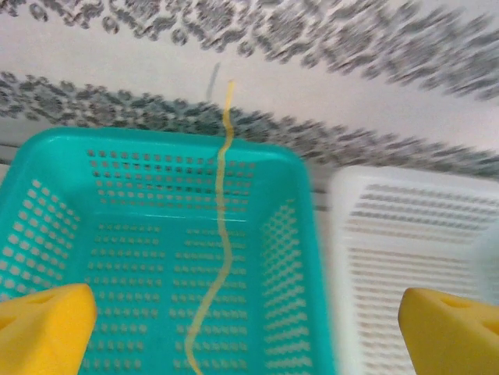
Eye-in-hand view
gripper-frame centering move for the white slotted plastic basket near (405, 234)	Right 19 cm; down 14 cm
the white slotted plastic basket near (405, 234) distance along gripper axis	24 cm
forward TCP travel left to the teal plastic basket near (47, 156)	19 cm
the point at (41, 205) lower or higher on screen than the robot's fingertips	Higher
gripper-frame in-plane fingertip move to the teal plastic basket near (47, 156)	Left 18 cm; down 2 cm
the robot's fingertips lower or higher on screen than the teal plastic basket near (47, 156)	Lower
